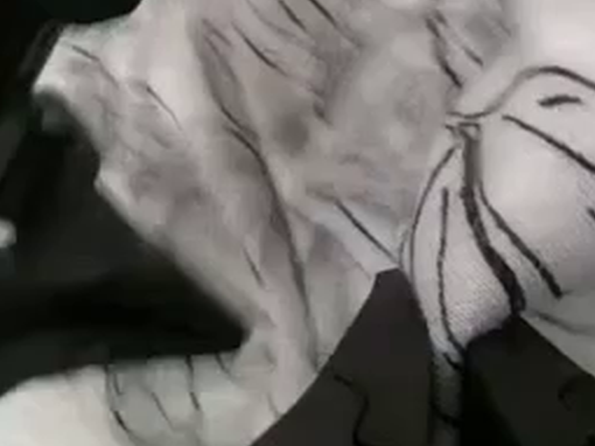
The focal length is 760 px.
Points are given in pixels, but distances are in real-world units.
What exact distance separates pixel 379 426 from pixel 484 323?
26 millimetres

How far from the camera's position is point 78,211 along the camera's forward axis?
16.7 centimetres

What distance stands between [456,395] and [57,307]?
96 millimetres

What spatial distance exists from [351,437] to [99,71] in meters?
0.217

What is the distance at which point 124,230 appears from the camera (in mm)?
174

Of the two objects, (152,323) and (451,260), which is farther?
(152,323)

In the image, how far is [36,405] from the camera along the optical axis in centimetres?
28.5

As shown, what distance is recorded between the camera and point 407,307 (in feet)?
0.302

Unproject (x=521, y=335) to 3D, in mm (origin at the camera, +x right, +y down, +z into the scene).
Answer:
(25, 12, 82)

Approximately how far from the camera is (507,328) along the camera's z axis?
84 mm

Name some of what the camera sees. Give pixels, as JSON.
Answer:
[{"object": "leaf-patterned cloth", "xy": [505, 237]}]

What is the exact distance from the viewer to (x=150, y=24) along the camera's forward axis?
248 millimetres

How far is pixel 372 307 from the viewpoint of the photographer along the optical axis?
0.092m

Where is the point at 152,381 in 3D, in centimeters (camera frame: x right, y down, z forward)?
(-4.6, 5.1, 25.1)

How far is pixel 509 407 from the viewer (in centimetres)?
6.7
